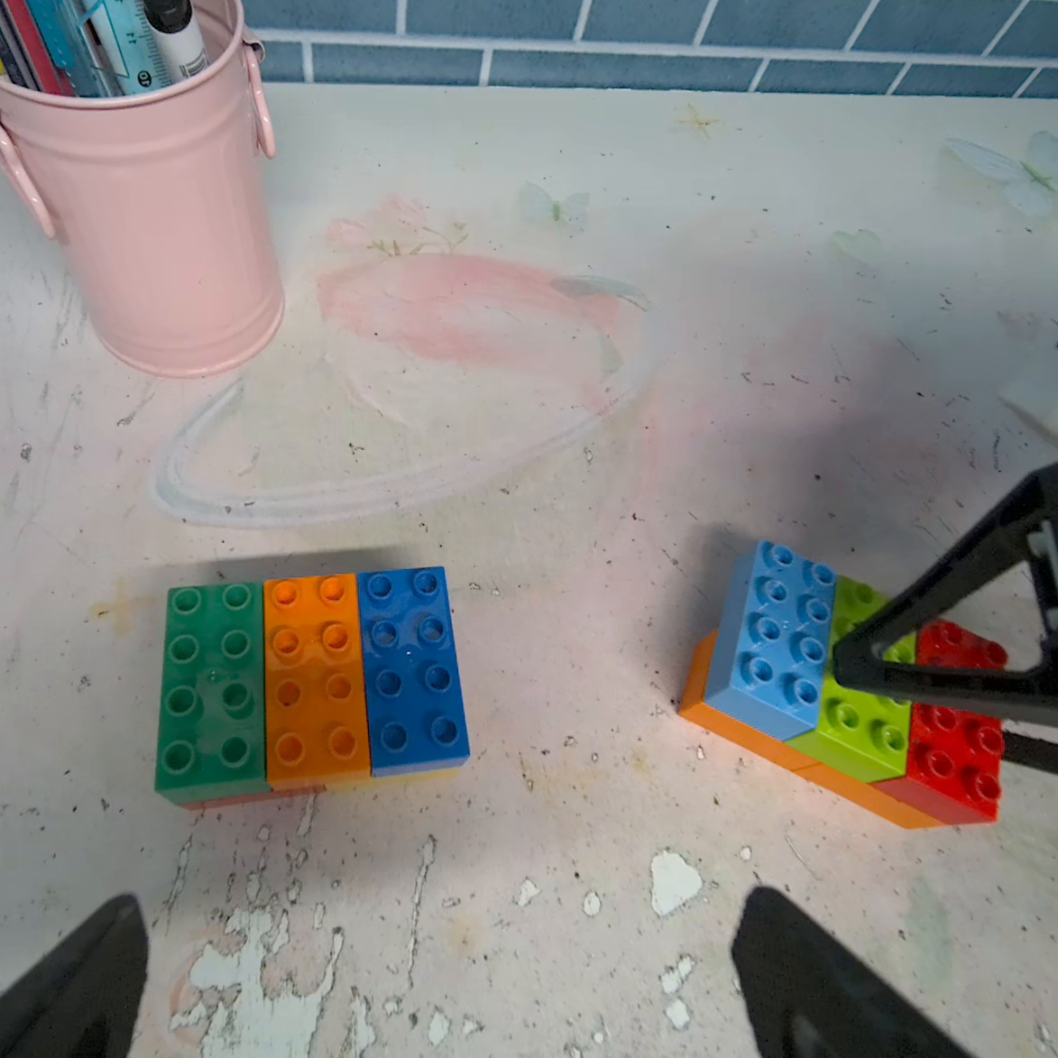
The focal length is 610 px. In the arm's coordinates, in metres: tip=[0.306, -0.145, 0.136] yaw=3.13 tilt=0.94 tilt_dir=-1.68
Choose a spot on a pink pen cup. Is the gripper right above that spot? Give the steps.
Pink pen cup: at (157, 210)
Spot straight below the gripper: (392, 890)
Gap right in the picture: about -0.100 m
Gap up in the picture: about 0.210 m
Picture right, in the arm's axes = (cos(yaw), sin(yaw)) = (cos(3.13), sin(3.13)) = (-1.000, 0.012)
Picture up, in the arm's axes = (-sin(yaw), cos(yaw)) = (-0.012, -1.000)
Move = gap right * picture right + gap up * picture up = -0.100 * (-1.000, 0.012) + 0.210 * (-0.012, -1.000) = (0.097, -0.211) m
Goal = tip + move = (0.306, -0.145) + (0.097, -0.211) = (0.403, -0.356) m
Distance to move = sqrt(0.097^2 + (-0.211)^2) = 0.232 m
Lined up (within 0.02 m)? 0.232 >= 0.02, so no
